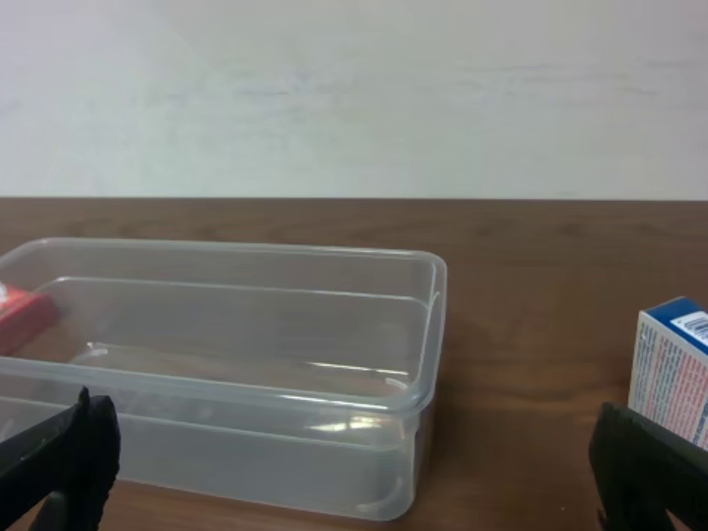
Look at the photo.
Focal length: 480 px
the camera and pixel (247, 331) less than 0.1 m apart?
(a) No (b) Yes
(a)
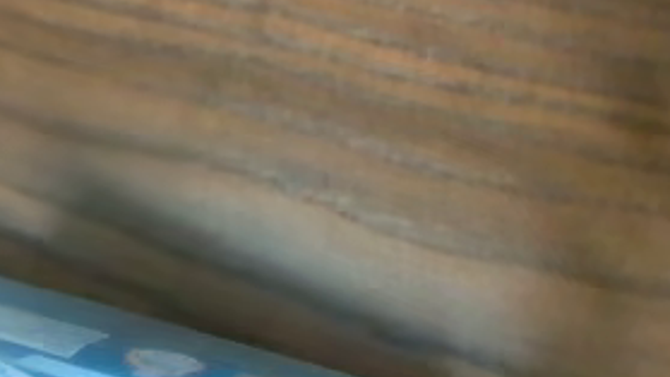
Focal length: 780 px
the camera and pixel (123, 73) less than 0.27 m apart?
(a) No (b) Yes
(b)
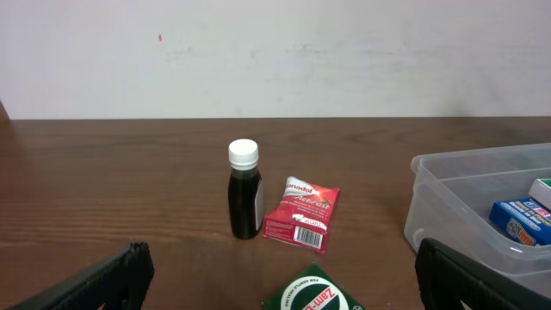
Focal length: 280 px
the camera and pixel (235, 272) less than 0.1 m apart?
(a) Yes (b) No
(b)
